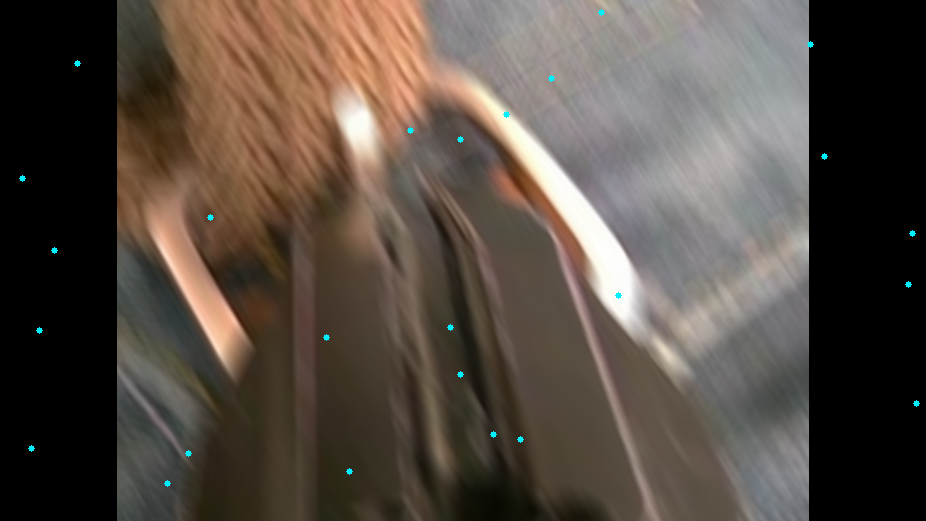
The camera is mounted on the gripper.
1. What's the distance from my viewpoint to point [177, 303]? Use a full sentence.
Point [177, 303] is at a depth of 10.1 cm.
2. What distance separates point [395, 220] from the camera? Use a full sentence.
The camera's distance to point [395, 220] comes out to 8.6 cm.
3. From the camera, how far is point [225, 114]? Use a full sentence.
Judging by eye, point [225, 114] is 8.9 cm from the camera.
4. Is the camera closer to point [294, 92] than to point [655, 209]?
yes
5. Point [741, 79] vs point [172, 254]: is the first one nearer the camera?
no
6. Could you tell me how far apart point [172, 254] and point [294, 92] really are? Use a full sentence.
distance from point [172, 254] to point [294, 92] is roughly 2.0 cm
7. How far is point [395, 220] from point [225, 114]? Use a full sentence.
In the real scene, point [395, 220] and point [225, 114] are separated by 1.9 cm, point to point.
